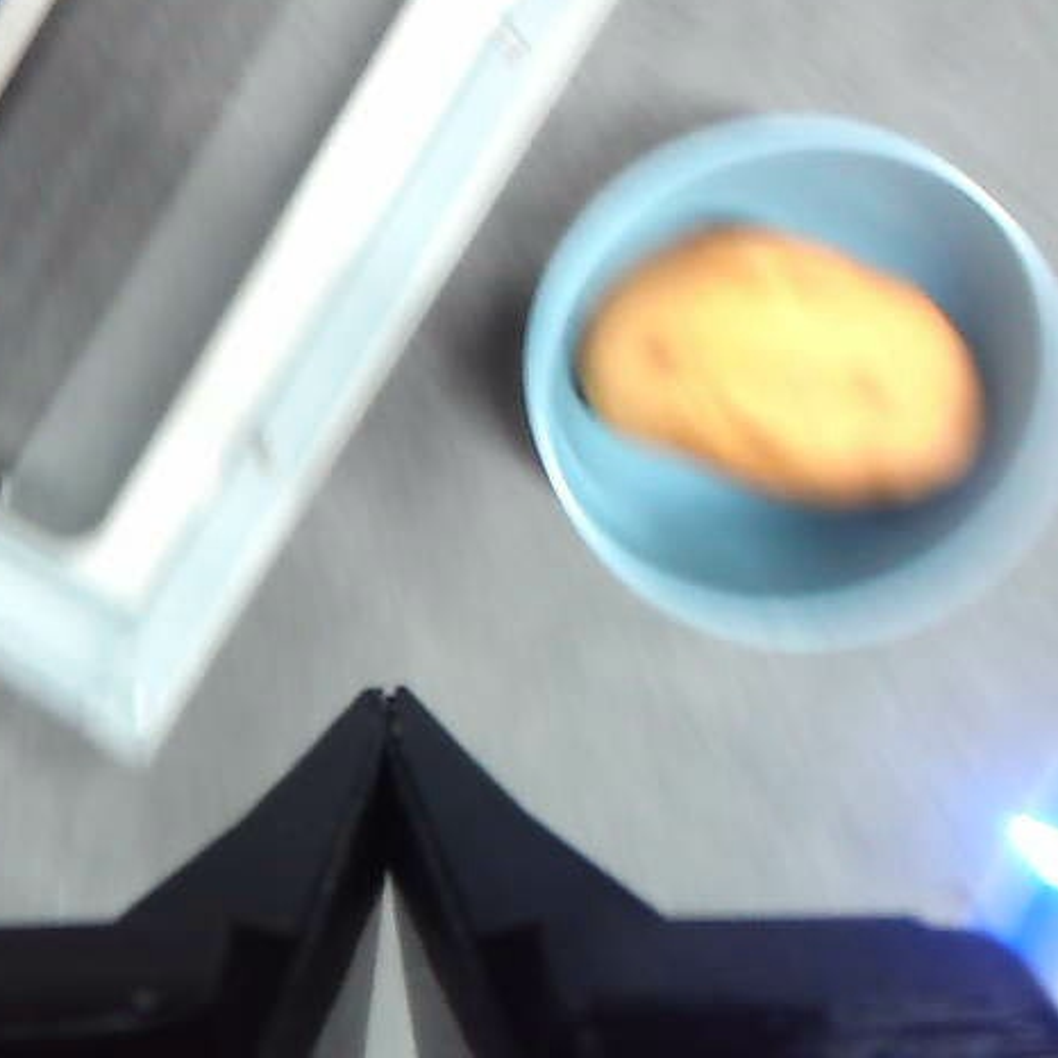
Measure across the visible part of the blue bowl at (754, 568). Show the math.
Actual span ~ 12.2 cm
Edge pixels: (615, 568), (987, 196)
Span in the image = sqrt((987 - 615)**2 + (568 - 196)**2) = 526 px
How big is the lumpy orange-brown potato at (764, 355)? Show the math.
Actual span ~ 9.5 cm
Edge pixels: (611, 290), (977, 445)
Span in the image = sqrt((977 - 611)**2 + (445 - 290)**2) = 397 px
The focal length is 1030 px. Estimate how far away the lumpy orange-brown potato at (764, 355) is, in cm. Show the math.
Depth = focal length * actual span / span in the image = 1030 * 9.5 / 397 = 24.6 cm
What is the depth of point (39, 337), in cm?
32.3
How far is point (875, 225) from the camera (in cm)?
26.5
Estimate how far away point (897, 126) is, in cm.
29.6
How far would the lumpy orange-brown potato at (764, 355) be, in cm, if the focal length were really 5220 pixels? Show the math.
Depth = focal length * actual span / span in the image = 5220 * 9.5 / 397 = 124.9 cm
